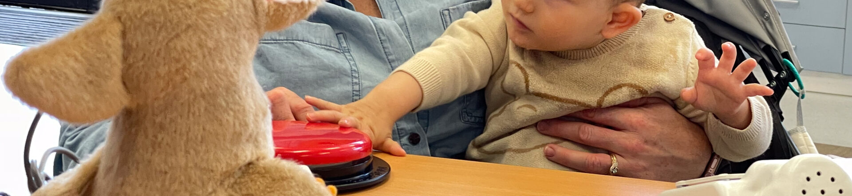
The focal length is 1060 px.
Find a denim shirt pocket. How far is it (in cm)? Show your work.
Position in the image: (309, 62)
Edges: (257, 48), (360, 77)
Apparent size = √((360 − 257)² + (77 − 48)²) = 107 px
Physical size ≈ 11.5 cm
Distance = focal length × physical size ÷ apparent size = 1060 × 11.5 ÷ 107 = 113.9 cm
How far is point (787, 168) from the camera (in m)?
0.781
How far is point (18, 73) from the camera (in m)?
0.627
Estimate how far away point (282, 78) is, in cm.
113.0
